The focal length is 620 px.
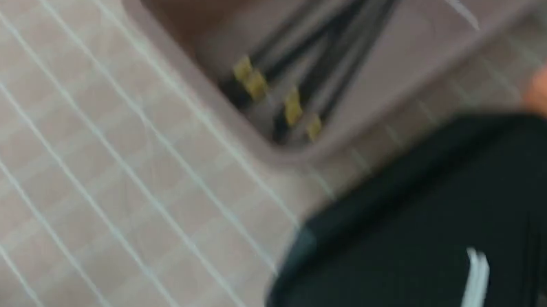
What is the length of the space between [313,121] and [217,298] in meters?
0.166

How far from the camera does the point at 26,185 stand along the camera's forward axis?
534 millimetres

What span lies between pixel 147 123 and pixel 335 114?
162mm

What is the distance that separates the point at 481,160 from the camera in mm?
519

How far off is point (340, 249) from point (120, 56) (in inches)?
10.42

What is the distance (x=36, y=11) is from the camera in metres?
0.601

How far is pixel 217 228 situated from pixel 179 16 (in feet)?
0.621

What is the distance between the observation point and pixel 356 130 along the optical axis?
458 millimetres

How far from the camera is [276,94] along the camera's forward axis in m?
0.546

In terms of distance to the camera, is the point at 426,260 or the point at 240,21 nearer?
the point at 426,260

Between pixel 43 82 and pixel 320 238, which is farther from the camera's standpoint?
pixel 43 82

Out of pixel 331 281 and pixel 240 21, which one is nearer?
pixel 331 281

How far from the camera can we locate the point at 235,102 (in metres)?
0.539

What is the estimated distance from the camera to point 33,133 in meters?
0.552

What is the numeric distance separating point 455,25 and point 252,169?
23.1cm

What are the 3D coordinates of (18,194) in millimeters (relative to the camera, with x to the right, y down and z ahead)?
(-210, 34, 531)

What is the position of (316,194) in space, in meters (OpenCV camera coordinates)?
(0.036, 0.033, 0.511)

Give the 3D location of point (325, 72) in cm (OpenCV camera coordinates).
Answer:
(4.6, -7.2, 55.3)

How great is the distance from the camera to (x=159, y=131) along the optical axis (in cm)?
54.3

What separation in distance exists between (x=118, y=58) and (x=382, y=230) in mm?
282

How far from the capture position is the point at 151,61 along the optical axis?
57.2 cm
